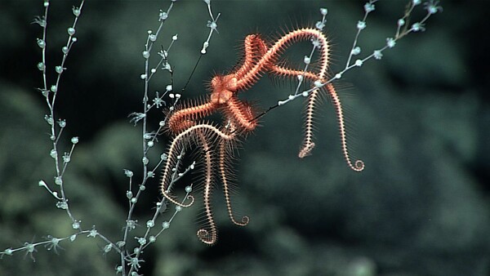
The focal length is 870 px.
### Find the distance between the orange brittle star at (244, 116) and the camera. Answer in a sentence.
The distance from the camera to the orange brittle star at (244, 116) comes out to 53.5 cm.

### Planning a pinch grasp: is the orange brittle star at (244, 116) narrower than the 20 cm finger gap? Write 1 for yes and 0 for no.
1

